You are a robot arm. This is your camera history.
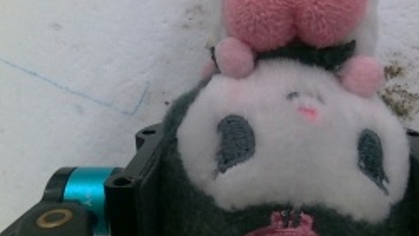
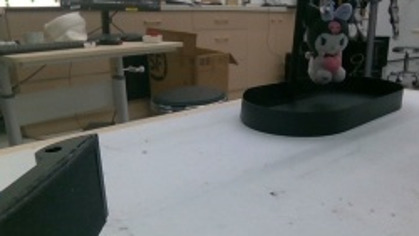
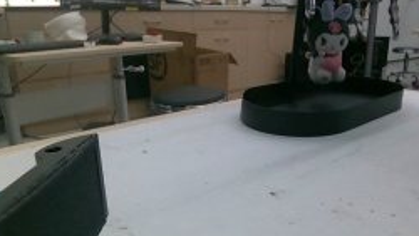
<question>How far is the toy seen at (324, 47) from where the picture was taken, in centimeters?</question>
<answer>The depth is 52.7 centimeters.</answer>
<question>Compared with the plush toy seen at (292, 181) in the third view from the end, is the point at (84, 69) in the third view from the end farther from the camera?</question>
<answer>Yes.</answer>
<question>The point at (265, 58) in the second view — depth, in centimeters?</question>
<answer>339.7 centimeters or so.</answer>
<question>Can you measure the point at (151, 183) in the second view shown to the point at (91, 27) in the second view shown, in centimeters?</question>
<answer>Roughly 204.8 centimeters.</answer>
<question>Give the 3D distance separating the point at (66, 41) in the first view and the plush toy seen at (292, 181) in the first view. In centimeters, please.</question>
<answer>It's about 11.3 centimeters.</answer>
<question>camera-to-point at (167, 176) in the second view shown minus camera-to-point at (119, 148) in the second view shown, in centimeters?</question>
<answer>Roughly -7.7 centimeters.</answer>
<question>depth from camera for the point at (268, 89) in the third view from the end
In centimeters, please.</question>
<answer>That's 6.6 centimeters.</answer>
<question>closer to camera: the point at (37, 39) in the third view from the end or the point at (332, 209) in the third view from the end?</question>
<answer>It looks like the point at (332, 209) in the third view from the end is nearer.</answer>
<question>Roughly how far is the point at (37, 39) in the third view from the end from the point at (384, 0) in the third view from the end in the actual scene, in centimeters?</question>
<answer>About 12.8 centimeters, straight-line.</answer>
